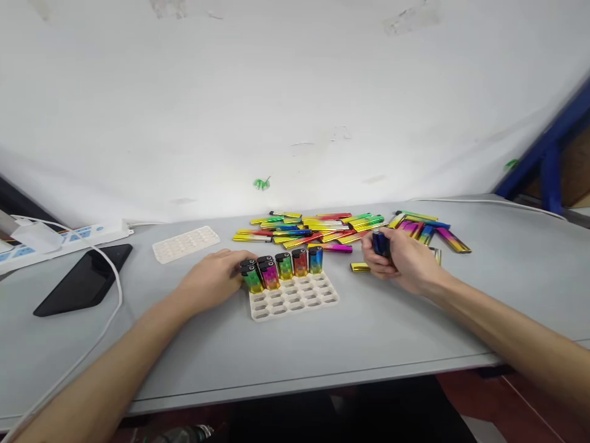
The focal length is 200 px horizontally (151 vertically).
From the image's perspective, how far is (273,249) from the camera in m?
0.365

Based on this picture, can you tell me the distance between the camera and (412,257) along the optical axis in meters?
0.225

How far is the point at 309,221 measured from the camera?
425mm

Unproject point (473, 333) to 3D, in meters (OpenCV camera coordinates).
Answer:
(0.196, 0.164, 0.224)

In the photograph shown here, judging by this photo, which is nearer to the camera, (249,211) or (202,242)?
(202,242)

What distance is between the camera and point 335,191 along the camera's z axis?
48.2 centimetres

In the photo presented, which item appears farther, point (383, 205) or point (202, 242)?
point (383, 205)

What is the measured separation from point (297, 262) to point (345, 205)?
287 mm

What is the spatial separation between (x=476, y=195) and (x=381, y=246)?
495mm

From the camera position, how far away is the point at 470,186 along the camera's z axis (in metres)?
0.535

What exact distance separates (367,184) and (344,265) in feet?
0.909

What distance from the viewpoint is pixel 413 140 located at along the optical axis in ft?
1.398

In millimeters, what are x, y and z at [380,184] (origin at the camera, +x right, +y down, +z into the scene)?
(209, -119, 490)

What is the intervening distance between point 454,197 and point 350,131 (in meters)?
0.383

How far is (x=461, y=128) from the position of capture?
430 mm

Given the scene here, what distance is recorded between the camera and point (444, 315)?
0.240 meters

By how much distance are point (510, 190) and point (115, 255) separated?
0.963 meters

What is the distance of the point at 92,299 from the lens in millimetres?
284

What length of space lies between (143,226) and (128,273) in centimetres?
20.4

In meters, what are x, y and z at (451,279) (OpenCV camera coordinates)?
(0.172, 0.084, 0.223)
